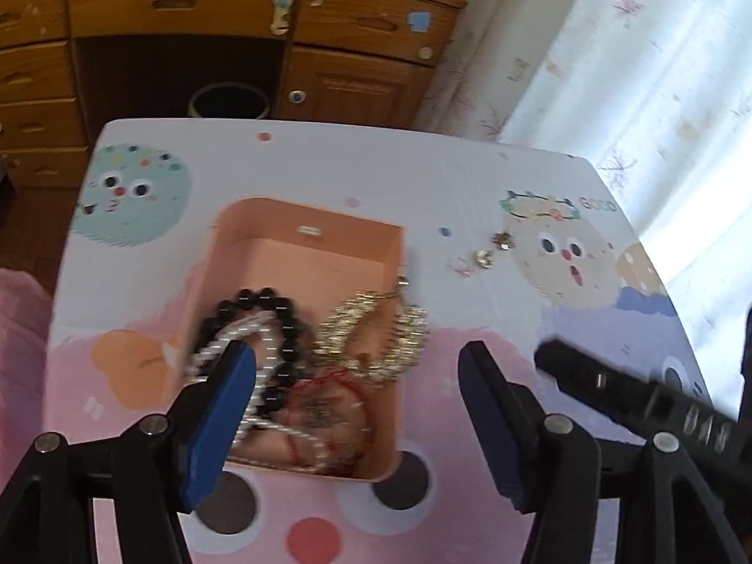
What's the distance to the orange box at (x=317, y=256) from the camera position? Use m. 0.315 meters
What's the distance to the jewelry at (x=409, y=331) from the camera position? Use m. 0.234 meters
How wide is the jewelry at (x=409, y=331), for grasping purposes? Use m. 0.069 meters
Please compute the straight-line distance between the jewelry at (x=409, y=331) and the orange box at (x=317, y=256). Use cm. 11.2 centimeters
